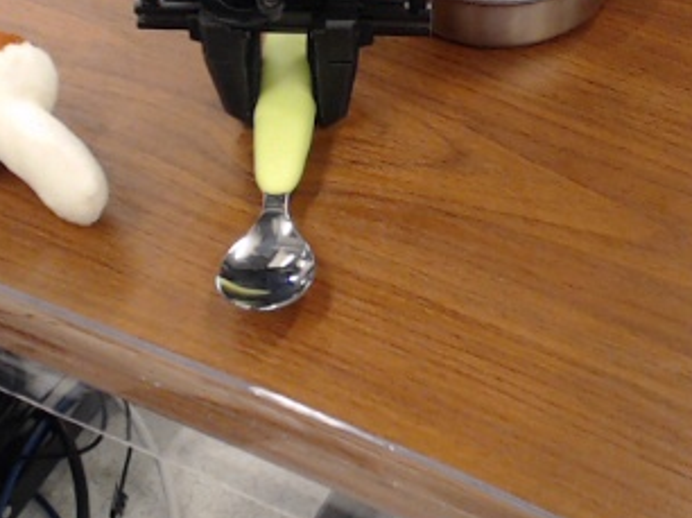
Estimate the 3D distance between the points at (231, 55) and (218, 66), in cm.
0.7
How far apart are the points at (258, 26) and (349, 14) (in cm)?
3.3
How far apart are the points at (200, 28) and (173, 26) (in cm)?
1.6
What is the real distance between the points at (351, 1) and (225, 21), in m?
0.043
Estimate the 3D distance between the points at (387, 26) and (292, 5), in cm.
3.3
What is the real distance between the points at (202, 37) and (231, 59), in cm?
1.3
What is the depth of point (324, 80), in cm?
48.0
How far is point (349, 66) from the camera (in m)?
0.475
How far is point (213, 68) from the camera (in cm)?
47.6
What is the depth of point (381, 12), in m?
0.473
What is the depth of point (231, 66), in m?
0.475
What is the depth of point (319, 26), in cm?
46.6
